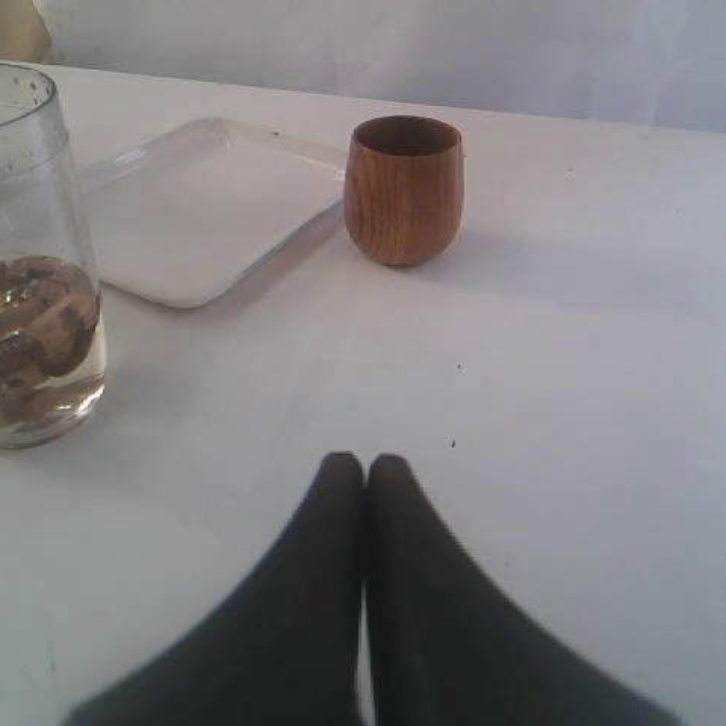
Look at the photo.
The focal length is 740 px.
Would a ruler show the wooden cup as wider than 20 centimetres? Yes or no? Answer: No
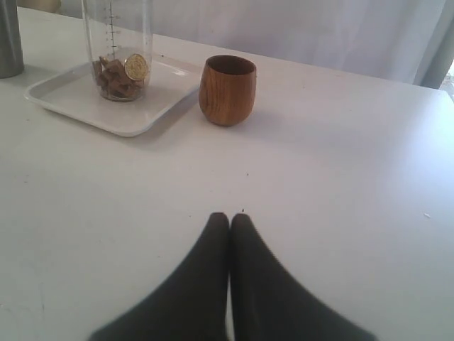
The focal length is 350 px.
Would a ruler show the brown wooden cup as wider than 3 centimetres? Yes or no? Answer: Yes
